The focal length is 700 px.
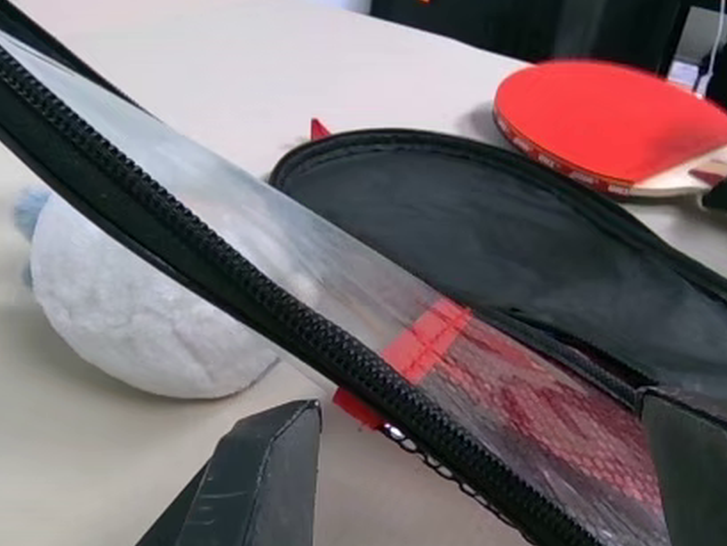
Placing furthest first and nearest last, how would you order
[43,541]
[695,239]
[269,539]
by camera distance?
[695,239] > [43,541] > [269,539]

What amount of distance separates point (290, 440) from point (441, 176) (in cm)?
28.7

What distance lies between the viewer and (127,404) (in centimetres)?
18.9

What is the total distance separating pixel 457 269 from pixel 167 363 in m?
0.143

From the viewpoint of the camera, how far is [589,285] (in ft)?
0.958

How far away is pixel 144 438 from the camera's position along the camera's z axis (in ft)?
0.592

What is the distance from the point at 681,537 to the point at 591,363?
133 mm

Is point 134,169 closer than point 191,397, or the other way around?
point 134,169

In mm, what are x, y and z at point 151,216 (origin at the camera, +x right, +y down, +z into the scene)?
(-28, -7, 96)

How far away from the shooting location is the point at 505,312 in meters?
0.255

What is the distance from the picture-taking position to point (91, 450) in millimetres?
176

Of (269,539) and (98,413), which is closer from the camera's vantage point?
(269,539)

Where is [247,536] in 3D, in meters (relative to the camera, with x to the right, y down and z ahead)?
(-0.011, 0.025, 0.066)

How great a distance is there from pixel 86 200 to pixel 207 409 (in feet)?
0.345

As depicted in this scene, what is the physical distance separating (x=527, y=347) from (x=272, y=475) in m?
0.155

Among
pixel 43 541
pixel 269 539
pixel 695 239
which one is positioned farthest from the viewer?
pixel 695 239

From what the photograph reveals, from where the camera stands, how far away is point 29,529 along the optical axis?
0.154 metres

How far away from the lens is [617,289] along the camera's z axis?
29.3 cm

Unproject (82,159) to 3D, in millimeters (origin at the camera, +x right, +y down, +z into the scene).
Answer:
(-36, -14, 94)

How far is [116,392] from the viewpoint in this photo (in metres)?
0.193

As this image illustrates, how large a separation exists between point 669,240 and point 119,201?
1.032ft

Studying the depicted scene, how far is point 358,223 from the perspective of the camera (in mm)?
302

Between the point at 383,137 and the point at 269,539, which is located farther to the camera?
the point at 383,137
